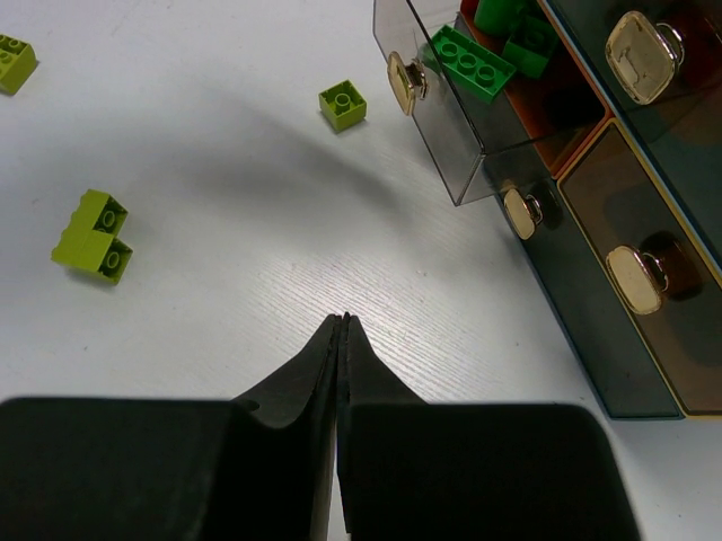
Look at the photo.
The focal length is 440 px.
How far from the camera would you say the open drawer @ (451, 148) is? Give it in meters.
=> Depth: 0.266 meters.
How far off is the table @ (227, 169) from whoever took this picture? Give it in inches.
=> It's 15.5 inches away.
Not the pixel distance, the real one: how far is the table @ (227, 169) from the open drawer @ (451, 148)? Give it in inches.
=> Around 8.5 inches.
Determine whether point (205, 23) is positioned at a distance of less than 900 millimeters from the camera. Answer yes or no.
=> Yes.
